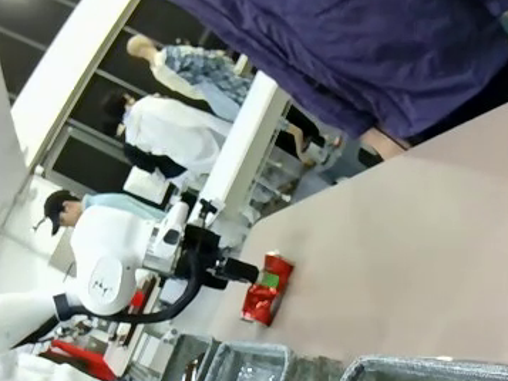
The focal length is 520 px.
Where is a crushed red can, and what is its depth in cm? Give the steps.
Pixel: (262, 294)
Endpoints: (254, 320), (279, 255)
Size in pixels = √((279 - 254)² + (320 - 255)²) = 70 px
Actual size ≈ 11.7 cm
Distance from the camera = focal length × actual size / size in pixels = 520 × 11.7 / 70 = 86.9 cm
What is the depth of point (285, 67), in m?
0.702
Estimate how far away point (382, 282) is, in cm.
57.7
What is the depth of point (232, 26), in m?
0.664
